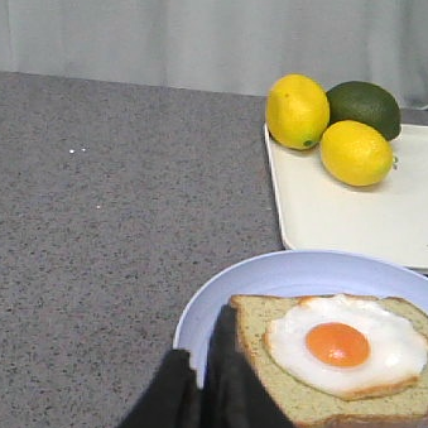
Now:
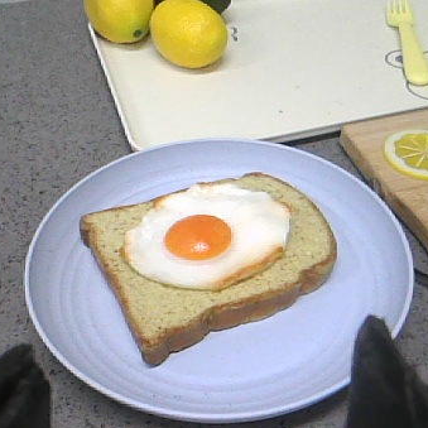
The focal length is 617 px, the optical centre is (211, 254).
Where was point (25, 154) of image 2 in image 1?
[188, 225]
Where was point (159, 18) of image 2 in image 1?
[333, 135]
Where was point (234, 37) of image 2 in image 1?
[394, 165]
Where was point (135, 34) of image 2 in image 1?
[305, 143]
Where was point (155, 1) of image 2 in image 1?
[331, 120]
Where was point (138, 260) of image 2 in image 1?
[277, 350]
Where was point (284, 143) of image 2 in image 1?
out of view
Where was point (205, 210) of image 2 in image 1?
[347, 320]
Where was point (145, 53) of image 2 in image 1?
[309, 161]
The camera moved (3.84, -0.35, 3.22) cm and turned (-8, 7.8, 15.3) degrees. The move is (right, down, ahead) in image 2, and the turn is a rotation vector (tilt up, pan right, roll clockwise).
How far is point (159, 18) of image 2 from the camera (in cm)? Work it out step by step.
Match in image 1: (333, 135)
Lens distortion: small
Without the rotation = (333, 135) rotated by (8, -7.8, -15.3) degrees = (203, 28)
Parallax in x = 203 − 159 = 44 px
Pixels from centre = 203 − 211 = -8 px
Depth = (focal length × move right − pixels from centre × move ahead) ÷ parallax = (617 × 3.84 − (-8) × 3.22) ÷ 44 = (2369.28 − (-25.76)) ÷ 44 = 2395.04 ÷ 44 = 54.4 cm
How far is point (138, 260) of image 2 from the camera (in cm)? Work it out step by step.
Match in image 1: (277, 350)
Lens distortion: small
Without the rotation = (277, 350) rotated by (8, -7.8, -15.3) degrees = (205, 254)
Parallax in x = 205 − 138 = 67 px
Pixels from centre = 205 − 211 = -6 px
Depth = (focal length × move right − pixels from centre × move ahead) ÷ parallax = (617 × 3.84 − (-6) × 3.22) ÷ 67 = (2369.28 − (-19.32)) ÷ 67 = 2388.6 ÷ 67 = 35.7 cm
